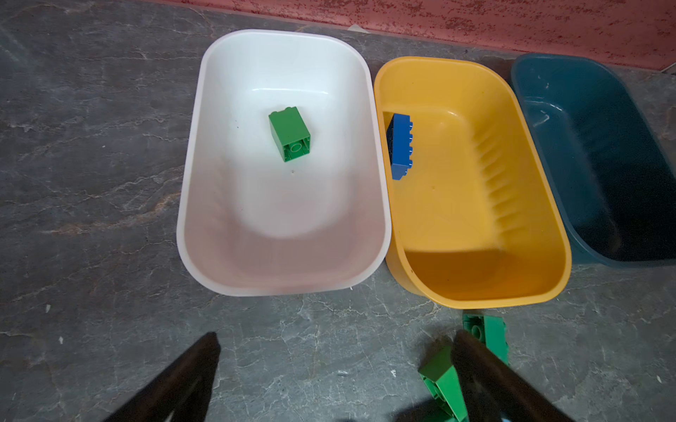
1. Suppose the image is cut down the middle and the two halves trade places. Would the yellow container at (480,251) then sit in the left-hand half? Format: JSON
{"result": "yes"}
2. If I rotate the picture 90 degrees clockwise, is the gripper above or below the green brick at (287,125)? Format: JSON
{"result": "below"}
